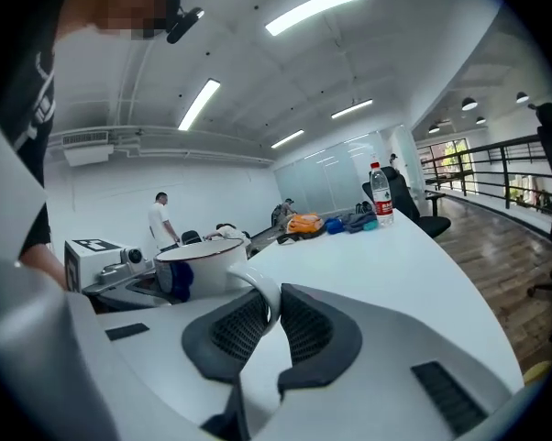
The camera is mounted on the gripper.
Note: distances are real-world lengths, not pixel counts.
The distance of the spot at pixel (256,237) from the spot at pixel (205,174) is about 2.55 meters.
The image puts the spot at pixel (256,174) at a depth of 5.23 meters.
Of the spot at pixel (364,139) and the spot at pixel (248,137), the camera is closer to the spot at pixel (364,139).
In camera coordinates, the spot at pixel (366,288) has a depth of 0.22 meters.
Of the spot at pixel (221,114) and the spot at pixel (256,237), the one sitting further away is the spot at pixel (256,237).
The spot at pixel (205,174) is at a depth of 3.65 meters.
